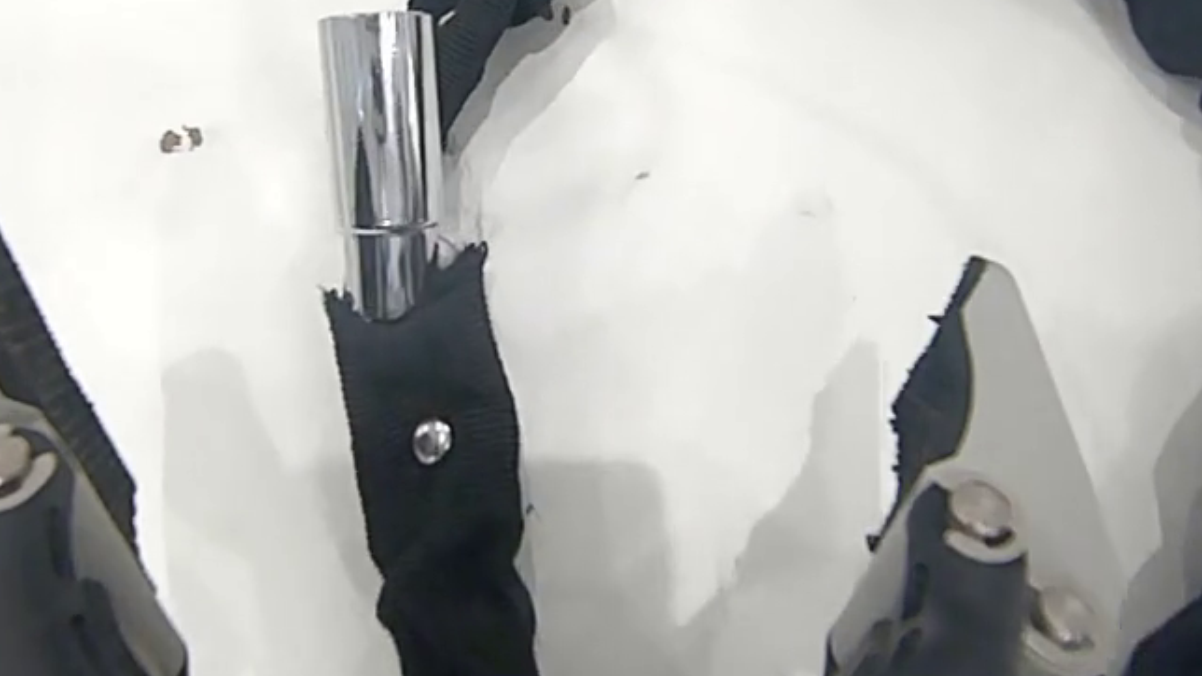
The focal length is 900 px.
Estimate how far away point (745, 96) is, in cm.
17.5
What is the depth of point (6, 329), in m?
0.097
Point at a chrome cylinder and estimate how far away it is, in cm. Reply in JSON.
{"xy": [377, 148], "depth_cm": 14.3}
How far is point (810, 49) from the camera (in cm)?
17.7
